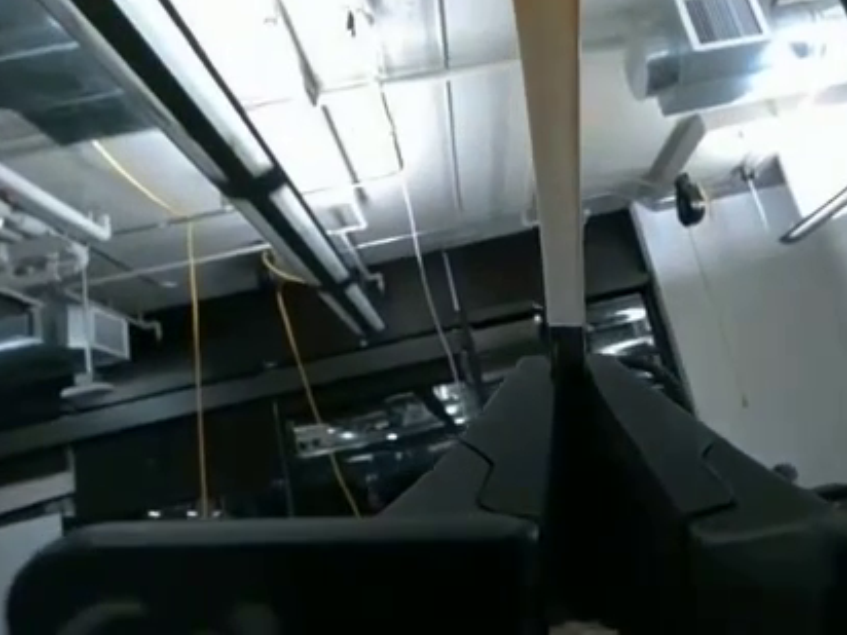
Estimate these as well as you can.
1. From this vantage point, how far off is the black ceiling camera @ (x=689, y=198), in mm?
approximately 4602 mm
